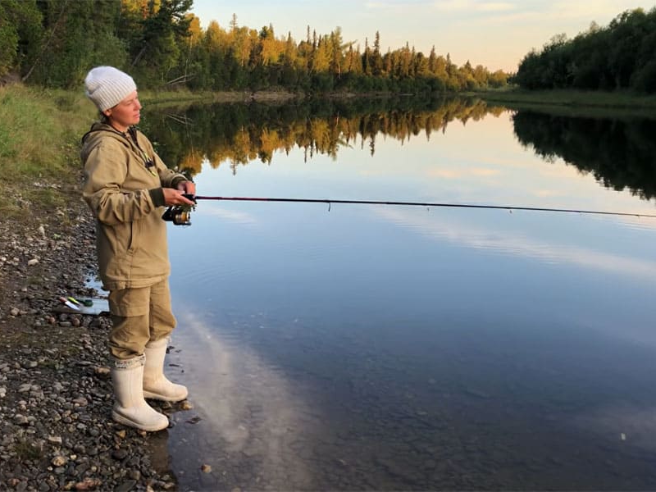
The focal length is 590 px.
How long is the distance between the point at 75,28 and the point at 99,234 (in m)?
35.5

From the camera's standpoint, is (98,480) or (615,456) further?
(615,456)

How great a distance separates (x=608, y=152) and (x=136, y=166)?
2332cm

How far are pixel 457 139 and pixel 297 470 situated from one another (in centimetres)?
2728

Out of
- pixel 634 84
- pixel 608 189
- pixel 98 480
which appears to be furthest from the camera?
pixel 634 84

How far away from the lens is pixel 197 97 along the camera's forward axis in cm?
7779

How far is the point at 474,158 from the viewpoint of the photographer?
21.4m

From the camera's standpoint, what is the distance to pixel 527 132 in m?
34.3

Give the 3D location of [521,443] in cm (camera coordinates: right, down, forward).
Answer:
(137, 140, 415)

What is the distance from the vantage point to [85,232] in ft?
29.5

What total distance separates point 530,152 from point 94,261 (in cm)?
1921

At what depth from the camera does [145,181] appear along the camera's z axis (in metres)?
3.71

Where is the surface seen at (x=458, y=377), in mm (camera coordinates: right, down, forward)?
(1133, 1139, 5084)

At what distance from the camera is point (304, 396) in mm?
4700

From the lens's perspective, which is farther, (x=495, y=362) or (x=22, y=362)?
(x=495, y=362)

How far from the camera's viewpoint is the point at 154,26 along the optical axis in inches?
2546

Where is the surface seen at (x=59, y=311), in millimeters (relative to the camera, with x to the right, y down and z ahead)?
(-2592, 629, 5691)

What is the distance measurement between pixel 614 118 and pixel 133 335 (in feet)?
165

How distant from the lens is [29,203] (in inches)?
378

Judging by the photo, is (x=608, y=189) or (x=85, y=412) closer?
(x=85, y=412)

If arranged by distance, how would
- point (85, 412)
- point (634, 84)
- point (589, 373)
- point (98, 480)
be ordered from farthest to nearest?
point (634, 84) → point (589, 373) → point (85, 412) → point (98, 480)

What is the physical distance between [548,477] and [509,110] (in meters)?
72.9

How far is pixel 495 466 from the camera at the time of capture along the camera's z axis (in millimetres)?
3892
